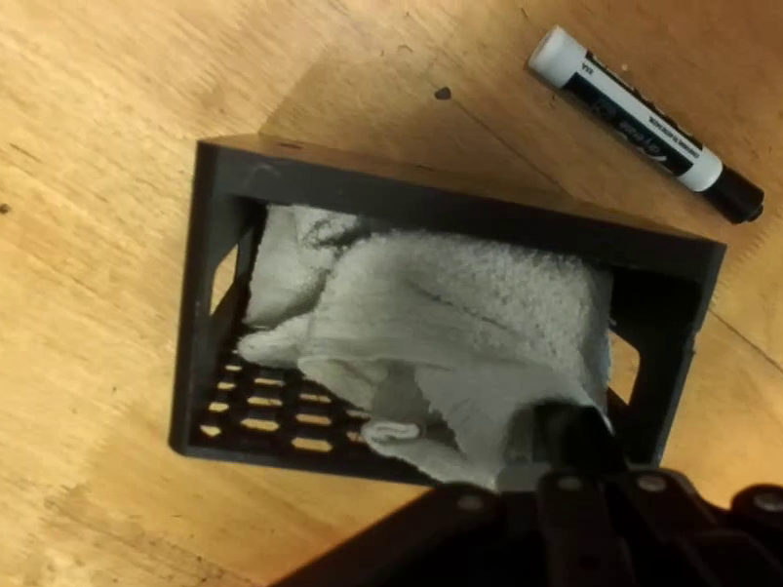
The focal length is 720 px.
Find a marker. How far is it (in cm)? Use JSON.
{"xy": [565, 61], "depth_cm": 27.7}
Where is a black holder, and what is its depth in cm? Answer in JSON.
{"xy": [256, 415], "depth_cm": 21.1}
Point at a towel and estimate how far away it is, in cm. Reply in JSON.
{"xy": [443, 325], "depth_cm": 18.9}
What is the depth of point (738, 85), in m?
0.306
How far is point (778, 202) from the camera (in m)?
0.325
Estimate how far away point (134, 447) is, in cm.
31.8
